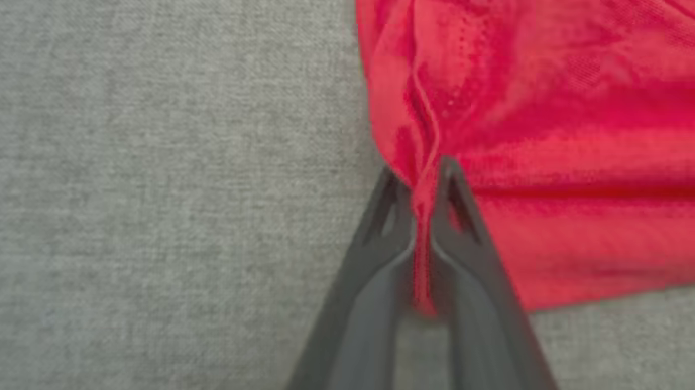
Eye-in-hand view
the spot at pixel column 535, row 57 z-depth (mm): 106
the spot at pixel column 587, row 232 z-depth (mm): 102
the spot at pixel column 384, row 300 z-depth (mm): 73
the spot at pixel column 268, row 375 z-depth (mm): 97
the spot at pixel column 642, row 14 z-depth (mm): 105
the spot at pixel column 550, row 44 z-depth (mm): 106
